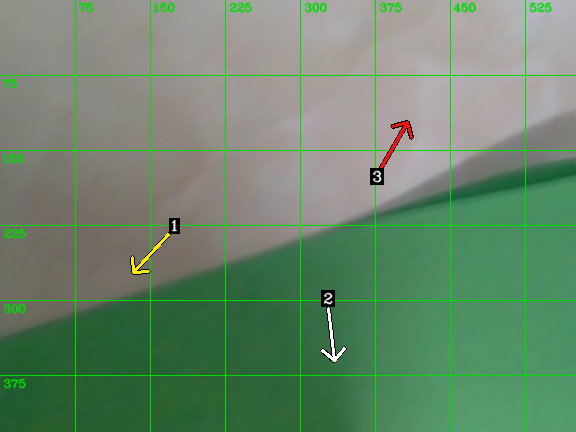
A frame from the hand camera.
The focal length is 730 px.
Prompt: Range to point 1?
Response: Approximately 2.6 in

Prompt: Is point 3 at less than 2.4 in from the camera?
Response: No

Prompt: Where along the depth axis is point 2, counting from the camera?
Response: Approximately 3.2 in

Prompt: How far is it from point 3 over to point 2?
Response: Approximately 1.1 in

